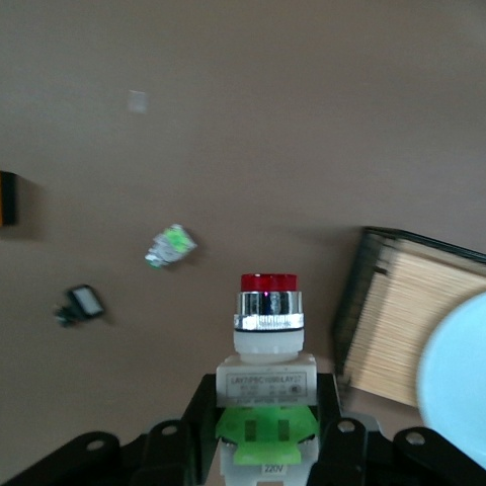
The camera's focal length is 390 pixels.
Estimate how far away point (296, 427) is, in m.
0.151
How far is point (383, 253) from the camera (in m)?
0.375
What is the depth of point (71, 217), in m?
0.564
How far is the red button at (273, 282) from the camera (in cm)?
16.3
